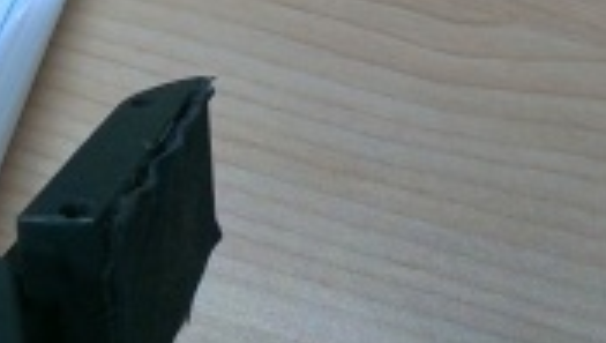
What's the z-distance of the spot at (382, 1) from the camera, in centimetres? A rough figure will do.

19 cm

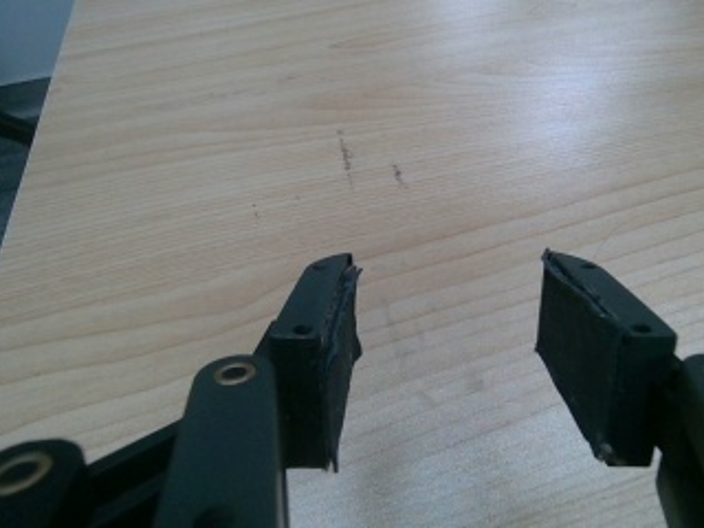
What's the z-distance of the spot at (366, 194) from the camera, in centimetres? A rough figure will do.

21 cm

